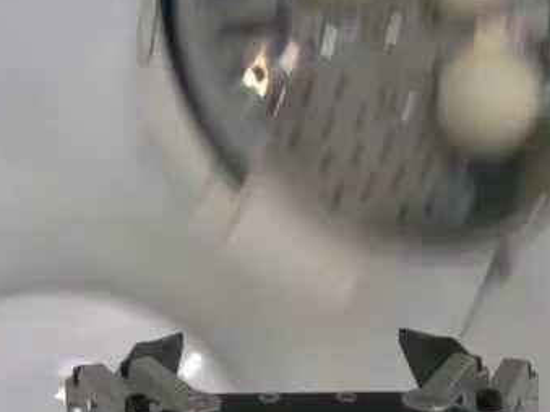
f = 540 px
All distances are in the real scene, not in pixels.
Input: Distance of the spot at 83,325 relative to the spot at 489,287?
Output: 0.42 metres
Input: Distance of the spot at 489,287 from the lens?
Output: 0.58 metres
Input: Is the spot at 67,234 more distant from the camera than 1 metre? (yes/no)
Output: No
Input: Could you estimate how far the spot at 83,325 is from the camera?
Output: 0.41 metres
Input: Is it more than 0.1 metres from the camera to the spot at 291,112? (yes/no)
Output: Yes
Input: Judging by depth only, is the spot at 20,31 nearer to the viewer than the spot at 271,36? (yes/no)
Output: No
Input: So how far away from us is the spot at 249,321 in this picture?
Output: 0.48 metres
